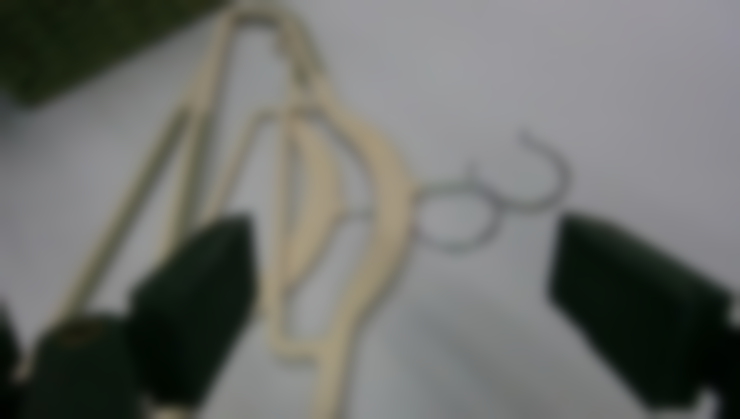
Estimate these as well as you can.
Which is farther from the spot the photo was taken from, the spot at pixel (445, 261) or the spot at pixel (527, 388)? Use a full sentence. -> Of the spot at pixel (445, 261) and the spot at pixel (527, 388), the one with the larger depth is the spot at pixel (445, 261).
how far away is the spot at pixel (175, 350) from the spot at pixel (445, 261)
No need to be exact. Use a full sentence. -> A straight line from the spot at pixel (445, 261) to the spot at pixel (175, 350) would be 131 millimetres long.
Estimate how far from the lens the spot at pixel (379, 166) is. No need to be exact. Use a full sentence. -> In camera coordinates, the spot at pixel (379, 166) has a depth of 209 millimetres.
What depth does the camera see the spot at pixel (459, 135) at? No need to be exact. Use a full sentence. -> The camera sees the spot at pixel (459, 135) at a depth of 220 millimetres.
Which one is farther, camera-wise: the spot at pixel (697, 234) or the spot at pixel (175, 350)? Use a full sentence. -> Of the spot at pixel (697, 234) and the spot at pixel (175, 350), the one with the larger depth is the spot at pixel (697, 234).
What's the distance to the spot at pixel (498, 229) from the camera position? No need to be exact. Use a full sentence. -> The spot at pixel (498, 229) has a depth from the camera of 183 millimetres.
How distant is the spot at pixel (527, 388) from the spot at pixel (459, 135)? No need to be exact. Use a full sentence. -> distance from the spot at pixel (459, 135) to the spot at pixel (527, 388) is roughly 135 millimetres
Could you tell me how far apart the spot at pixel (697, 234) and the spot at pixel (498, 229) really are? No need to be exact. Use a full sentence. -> The estimated distance from the spot at pixel (498, 229) to the spot at pixel (697, 234) is 86 millimetres.
